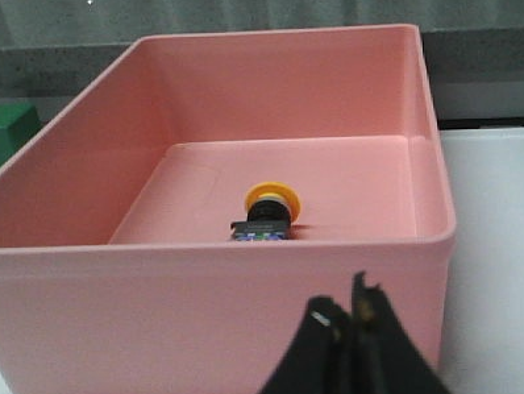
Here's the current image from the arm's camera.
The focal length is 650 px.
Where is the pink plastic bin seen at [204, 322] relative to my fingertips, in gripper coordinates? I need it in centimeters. Left 6.6 cm, down 10.4 cm, forward 16.1 cm.
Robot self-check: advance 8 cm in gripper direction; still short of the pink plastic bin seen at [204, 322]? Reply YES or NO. YES.
